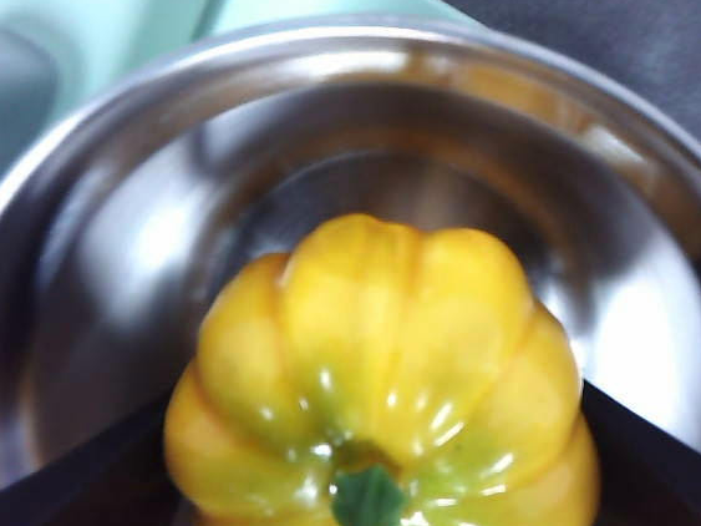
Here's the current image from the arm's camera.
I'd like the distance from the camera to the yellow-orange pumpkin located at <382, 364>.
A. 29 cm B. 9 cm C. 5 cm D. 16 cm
B
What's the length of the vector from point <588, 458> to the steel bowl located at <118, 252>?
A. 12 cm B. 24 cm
A
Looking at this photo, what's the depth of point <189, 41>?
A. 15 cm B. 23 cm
A
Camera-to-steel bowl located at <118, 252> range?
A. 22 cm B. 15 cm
B
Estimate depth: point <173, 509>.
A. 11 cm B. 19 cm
A
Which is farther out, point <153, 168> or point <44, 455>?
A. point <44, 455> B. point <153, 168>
B
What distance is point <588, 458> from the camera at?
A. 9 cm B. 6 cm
A
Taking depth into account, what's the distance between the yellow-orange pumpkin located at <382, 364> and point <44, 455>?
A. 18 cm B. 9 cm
B
